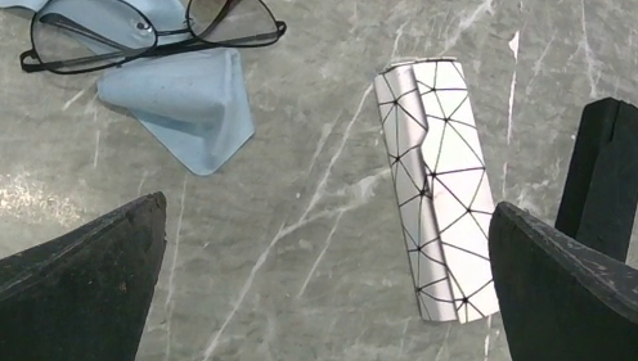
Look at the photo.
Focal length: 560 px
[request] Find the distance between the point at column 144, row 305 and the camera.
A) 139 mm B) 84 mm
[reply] A
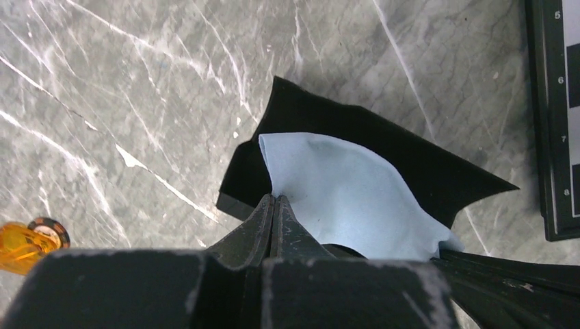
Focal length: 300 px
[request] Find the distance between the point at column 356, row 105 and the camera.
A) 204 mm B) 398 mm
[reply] A
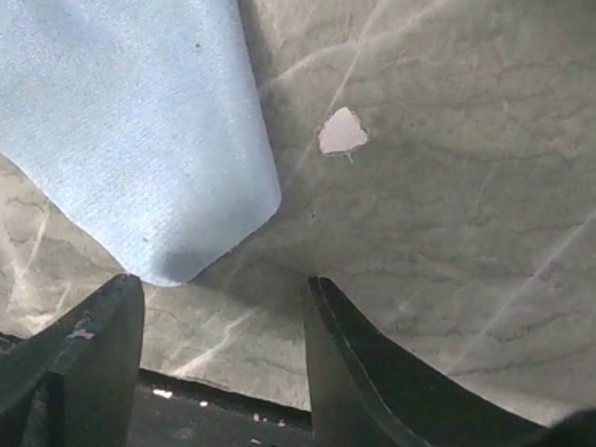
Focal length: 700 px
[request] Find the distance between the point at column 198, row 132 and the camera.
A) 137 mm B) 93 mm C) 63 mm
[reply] A
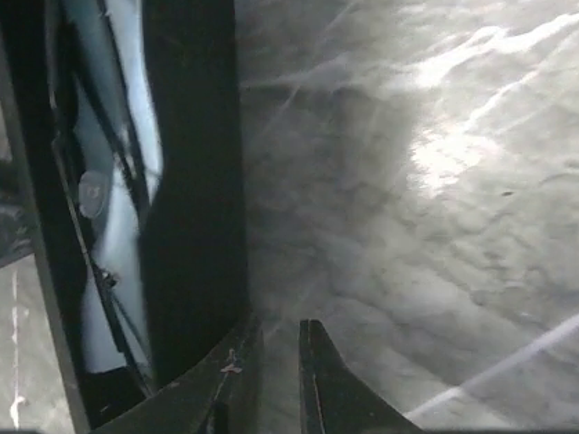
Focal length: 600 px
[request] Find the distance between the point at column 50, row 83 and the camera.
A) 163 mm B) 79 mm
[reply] A
